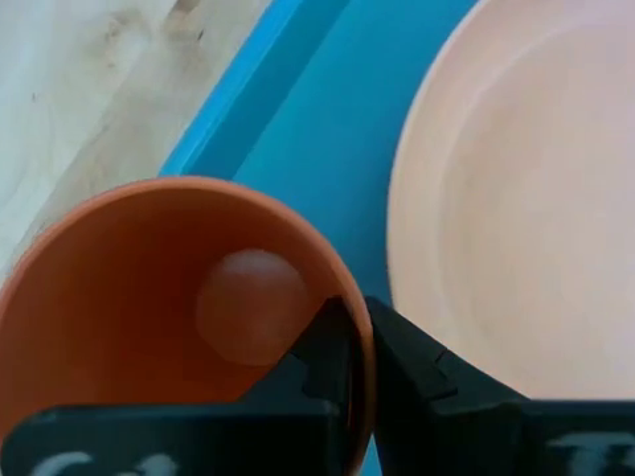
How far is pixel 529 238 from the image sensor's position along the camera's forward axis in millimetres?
186

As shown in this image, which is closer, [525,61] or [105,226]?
[105,226]

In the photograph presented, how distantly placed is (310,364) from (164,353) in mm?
76

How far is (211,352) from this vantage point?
5.62 inches

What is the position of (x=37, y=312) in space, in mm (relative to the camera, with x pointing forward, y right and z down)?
(90, -60, 16)

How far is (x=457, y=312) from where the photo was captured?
0.177 metres

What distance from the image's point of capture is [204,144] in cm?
16.5

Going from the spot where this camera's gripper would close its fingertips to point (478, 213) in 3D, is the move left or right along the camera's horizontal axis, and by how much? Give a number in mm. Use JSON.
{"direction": "right", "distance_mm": 59}

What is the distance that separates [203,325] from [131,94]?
0.108 m

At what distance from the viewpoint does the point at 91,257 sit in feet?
0.322

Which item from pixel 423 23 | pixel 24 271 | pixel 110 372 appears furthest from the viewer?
pixel 423 23

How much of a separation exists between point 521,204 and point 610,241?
0.147ft

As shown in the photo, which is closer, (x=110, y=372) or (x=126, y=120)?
(x=110, y=372)

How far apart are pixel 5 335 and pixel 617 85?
0.237 metres

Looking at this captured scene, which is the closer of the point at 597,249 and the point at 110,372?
the point at 110,372

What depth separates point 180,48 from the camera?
0.606ft

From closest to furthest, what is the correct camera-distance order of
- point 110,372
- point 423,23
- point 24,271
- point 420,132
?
point 24,271
point 110,372
point 420,132
point 423,23

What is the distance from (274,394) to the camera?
2.36 inches

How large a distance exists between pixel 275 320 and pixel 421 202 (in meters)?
0.077

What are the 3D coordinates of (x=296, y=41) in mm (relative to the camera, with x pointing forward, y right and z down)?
(176, -8, -80)

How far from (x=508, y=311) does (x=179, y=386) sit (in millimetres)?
135

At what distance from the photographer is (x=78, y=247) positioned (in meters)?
0.093

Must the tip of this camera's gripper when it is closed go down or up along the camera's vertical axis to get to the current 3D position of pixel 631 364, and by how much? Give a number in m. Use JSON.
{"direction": "down", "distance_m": 0.035}

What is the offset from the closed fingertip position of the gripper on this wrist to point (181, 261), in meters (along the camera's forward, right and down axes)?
(0.016, -0.049, -0.013)

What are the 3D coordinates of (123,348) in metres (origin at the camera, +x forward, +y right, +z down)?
(0.116, -0.053, 0.030)

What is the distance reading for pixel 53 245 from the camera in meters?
0.087

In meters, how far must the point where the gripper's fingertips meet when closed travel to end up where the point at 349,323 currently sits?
0.021
